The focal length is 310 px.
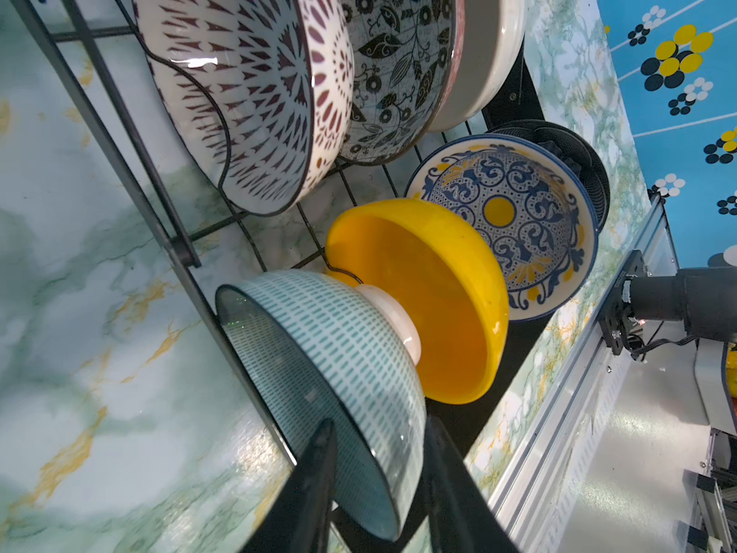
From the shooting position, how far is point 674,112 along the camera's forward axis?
22.06 inches

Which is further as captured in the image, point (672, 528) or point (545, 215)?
point (672, 528)

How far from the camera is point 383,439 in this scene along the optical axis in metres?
0.096

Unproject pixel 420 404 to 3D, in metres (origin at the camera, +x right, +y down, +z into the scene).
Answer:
(0.019, 0.043, 0.115)

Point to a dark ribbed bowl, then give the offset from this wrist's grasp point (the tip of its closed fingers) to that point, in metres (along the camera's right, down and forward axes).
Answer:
(588, 158), offset (0.147, -0.121, 0.106)

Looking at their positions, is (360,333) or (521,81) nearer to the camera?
(360,333)

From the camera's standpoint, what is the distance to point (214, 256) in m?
0.175

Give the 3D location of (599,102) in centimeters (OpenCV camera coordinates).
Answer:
(38.4, -27.1, 49.4)

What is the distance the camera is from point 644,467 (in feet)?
1.645

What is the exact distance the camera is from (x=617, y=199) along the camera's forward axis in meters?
0.508

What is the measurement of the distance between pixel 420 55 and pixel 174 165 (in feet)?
0.504

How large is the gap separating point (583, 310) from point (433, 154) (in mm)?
361

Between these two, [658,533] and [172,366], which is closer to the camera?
[172,366]

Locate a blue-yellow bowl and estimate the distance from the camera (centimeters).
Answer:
[535,224], 22.0 centimeters

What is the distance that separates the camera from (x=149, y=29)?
5.55 inches

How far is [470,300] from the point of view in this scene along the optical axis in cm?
14.0

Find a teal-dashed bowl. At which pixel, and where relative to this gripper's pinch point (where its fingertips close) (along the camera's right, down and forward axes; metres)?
[325,344], offset (-0.016, -0.026, 0.004)

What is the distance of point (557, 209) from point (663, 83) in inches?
24.76

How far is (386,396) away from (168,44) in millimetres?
180

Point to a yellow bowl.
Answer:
(433, 297)

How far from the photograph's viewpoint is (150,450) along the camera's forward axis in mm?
159
